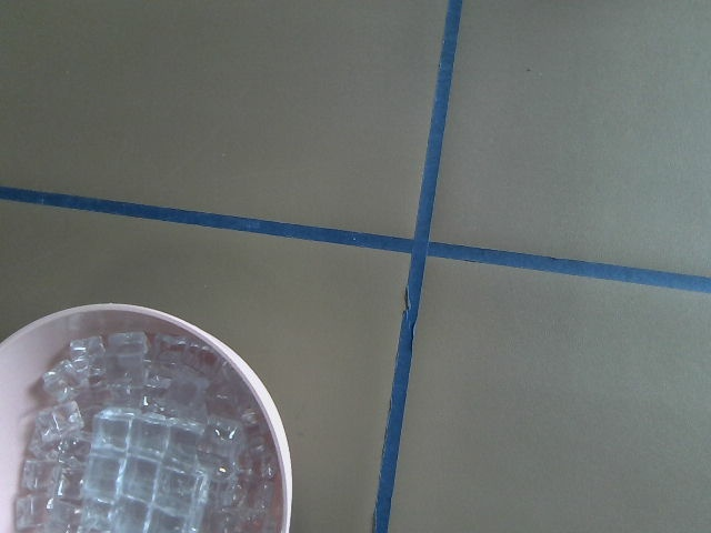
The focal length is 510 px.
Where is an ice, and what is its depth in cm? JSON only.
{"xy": [58, 421], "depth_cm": 32.3}
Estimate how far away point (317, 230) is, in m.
0.37
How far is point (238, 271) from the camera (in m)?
0.37
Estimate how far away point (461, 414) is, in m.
0.35
